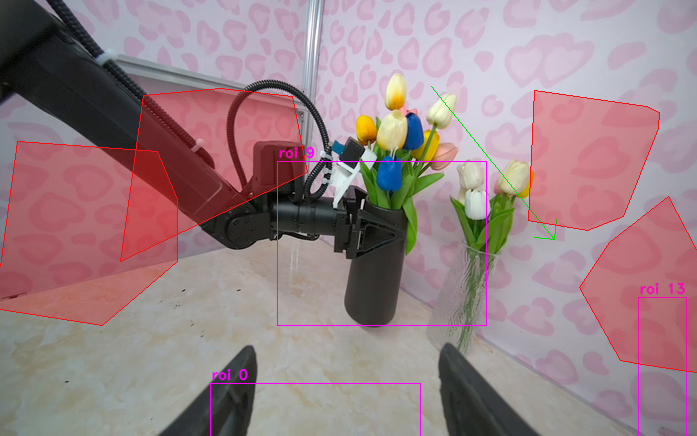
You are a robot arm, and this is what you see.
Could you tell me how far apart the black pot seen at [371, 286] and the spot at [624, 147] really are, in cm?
43
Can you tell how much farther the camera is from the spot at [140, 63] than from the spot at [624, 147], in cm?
11
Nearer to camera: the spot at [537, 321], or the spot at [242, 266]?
spot at [537, 321]
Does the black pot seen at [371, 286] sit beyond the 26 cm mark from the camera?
Yes
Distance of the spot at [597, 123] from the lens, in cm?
39
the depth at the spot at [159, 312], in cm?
44
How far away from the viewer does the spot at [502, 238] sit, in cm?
39
